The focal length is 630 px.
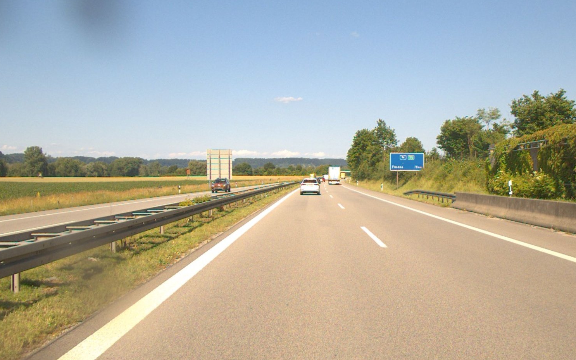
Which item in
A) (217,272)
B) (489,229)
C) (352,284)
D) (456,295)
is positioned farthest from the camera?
(489,229)

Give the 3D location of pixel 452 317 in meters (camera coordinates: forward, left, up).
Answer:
(6.79, -1.80, -1.44)

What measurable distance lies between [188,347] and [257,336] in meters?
0.69

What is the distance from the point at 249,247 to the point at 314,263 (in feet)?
8.86

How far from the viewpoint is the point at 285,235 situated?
16.3m

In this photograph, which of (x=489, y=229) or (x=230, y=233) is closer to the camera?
(x=230, y=233)

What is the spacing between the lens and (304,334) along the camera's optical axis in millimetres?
6085

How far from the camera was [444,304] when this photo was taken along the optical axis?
298 inches

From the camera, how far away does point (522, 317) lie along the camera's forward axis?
6803 mm

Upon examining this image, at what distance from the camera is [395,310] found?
719cm

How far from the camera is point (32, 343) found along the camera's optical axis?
586cm

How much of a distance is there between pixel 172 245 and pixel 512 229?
11.0 meters

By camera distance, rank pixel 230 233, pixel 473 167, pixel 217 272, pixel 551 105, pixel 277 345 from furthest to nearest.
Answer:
pixel 473 167 → pixel 551 105 → pixel 230 233 → pixel 217 272 → pixel 277 345

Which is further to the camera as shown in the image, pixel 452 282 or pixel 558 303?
pixel 452 282

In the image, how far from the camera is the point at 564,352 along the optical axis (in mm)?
5467

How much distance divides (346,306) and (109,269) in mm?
4212

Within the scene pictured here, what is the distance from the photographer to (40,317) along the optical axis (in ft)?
21.8

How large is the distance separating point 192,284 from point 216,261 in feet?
7.68

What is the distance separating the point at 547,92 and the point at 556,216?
2415 centimetres

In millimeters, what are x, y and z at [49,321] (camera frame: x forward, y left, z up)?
(6368, 2364, -1338)

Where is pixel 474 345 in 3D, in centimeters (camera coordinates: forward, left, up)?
(560, -169, -143)

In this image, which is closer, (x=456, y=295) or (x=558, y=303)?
(x=558, y=303)

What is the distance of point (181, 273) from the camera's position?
9946 millimetres
